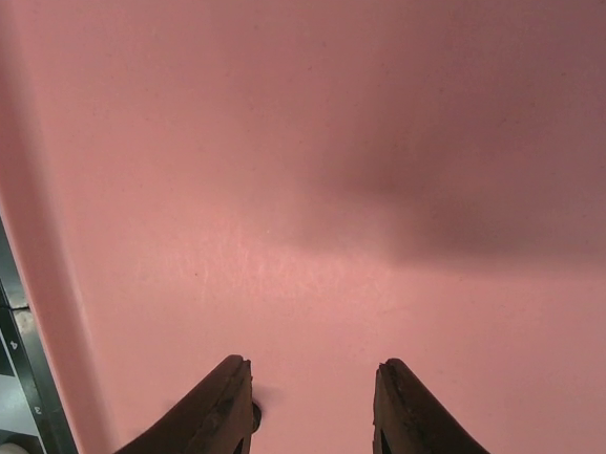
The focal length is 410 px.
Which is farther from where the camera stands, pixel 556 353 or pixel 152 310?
pixel 152 310

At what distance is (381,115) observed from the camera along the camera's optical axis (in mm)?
101

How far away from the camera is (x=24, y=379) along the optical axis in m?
0.15

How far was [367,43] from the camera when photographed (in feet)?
0.31

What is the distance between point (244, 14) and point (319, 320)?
8.8cm

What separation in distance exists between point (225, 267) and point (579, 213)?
9.9 centimetres

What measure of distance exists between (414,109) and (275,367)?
95mm

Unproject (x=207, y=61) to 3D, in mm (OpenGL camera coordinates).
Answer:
(-24, 42, -105)

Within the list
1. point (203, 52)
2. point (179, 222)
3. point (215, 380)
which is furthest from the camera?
point (179, 222)

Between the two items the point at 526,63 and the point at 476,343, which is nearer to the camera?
the point at 526,63

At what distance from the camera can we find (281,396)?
146 mm

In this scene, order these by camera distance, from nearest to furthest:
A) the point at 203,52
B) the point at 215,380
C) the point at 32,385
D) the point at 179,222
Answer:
1. the point at 215,380
2. the point at 203,52
3. the point at 179,222
4. the point at 32,385

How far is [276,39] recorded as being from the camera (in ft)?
0.33

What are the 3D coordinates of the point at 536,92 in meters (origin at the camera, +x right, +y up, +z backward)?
(0.053, 0.031, -0.092)

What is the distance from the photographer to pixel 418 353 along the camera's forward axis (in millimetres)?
127

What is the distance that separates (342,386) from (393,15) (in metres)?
0.11

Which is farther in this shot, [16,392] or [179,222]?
[16,392]

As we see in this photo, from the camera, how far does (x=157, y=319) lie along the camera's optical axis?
143 mm

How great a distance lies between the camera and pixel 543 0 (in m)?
0.09

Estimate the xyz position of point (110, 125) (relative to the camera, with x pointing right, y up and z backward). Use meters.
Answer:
(-0.054, 0.029, -0.117)

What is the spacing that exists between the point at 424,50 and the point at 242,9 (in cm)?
4.4

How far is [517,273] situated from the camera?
11.0cm
